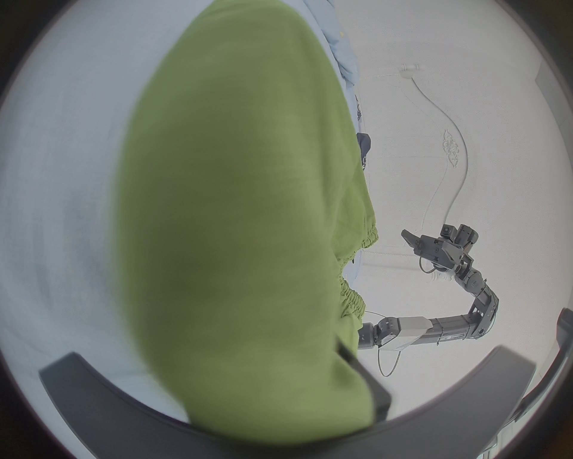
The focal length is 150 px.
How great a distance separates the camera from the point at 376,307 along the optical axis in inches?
29.39

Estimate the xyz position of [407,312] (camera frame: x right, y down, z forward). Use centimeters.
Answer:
(67.0, 45.6, 65.0)

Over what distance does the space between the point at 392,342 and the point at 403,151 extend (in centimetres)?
90.7

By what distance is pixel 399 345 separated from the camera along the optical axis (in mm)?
313

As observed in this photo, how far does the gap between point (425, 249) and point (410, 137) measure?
2.591 ft

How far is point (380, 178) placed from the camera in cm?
75.8

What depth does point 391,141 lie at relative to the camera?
71.2 centimetres

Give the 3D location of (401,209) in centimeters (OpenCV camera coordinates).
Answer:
(61.1, -10.5, 69.8)

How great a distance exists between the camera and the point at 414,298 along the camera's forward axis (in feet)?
2.097

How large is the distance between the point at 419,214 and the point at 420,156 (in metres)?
0.328

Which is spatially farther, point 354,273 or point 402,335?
point 354,273

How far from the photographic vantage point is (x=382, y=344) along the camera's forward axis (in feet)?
1.097

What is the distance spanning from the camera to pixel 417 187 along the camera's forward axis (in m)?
0.648

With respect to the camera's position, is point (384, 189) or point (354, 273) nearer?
point (354, 273)

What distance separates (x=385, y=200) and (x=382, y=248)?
0.258 m

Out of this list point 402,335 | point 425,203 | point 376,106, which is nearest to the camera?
point 402,335

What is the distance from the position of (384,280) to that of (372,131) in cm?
87.1

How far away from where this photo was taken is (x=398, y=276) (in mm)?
697

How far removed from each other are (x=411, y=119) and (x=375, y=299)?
42.42 inches

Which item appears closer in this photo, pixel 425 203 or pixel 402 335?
pixel 402 335

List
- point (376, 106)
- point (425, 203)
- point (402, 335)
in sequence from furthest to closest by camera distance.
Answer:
point (376, 106) > point (425, 203) > point (402, 335)

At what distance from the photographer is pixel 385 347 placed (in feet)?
1.082

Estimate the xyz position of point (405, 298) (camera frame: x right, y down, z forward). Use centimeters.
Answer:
(64.7, 37.3, 66.6)
